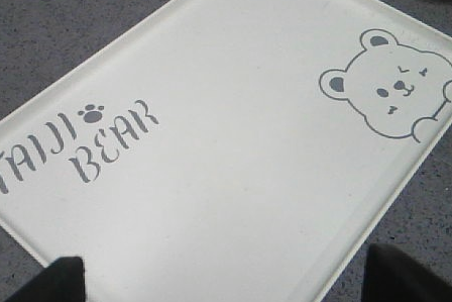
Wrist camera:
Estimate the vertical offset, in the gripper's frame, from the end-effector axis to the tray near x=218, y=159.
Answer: Down: 7.1 centimeters
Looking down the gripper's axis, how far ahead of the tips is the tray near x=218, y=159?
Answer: Around 25.8 centimeters
